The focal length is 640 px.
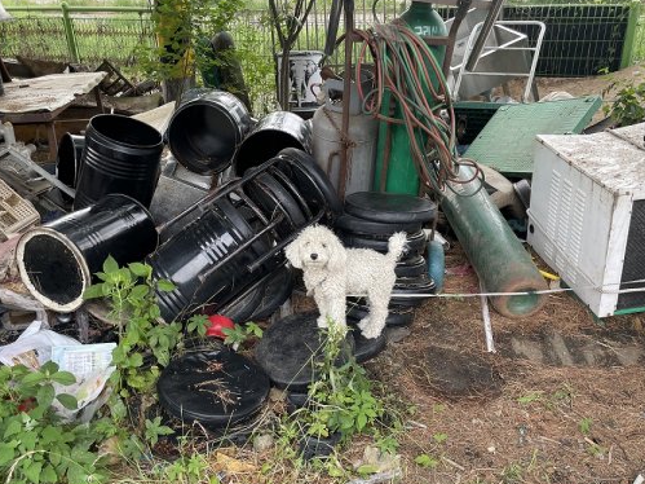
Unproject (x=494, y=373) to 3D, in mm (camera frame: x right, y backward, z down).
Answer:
(910, -3440, 696)

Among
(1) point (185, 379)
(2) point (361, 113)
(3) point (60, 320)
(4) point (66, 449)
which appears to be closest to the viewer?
(4) point (66, 449)

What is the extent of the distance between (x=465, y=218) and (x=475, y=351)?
3.48 feet

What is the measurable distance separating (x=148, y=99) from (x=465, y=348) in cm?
589

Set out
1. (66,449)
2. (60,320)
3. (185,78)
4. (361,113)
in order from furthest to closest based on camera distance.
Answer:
(185,78) > (361,113) > (60,320) > (66,449)

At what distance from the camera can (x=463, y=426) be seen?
304cm

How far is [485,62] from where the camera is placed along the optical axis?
7.39 m

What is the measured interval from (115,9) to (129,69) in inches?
37.2

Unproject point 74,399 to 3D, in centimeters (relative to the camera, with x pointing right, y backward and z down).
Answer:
(-105, -268, 66)

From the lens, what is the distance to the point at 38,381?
8.73ft

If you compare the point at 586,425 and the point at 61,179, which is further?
the point at 61,179

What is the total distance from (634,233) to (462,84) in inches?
148

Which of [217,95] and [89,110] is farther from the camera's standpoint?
[89,110]

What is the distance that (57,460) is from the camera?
2519 mm

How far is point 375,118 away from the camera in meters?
3.97

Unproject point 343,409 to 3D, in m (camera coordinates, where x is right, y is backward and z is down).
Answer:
(0.09, -2.88, 0.75)

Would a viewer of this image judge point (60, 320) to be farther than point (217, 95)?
No

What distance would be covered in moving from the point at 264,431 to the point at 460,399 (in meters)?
1.01

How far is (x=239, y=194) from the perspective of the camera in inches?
146

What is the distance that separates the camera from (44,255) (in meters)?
3.41

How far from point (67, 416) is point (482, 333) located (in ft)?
7.53

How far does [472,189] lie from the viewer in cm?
452

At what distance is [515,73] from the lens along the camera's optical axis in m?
7.16
